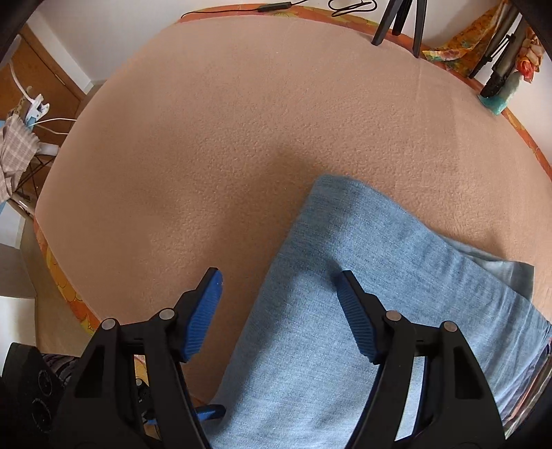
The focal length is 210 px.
### The point at (x=414, y=311) and the point at (x=217, y=123): which one is nearer to the camera?
The point at (x=414, y=311), by the look of it.

### Depth check: is the point at (x=342, y=72) in front of the point at (x=215, y=252) from the camera's point of view?
no

### Where along the depth axis is the point at (x=379, y=118), counting from the camera in inches?
Somewhere near 7.2 in.

### the depth at the point at (x=272, y=44) in inches?
8.8 in, roughly.

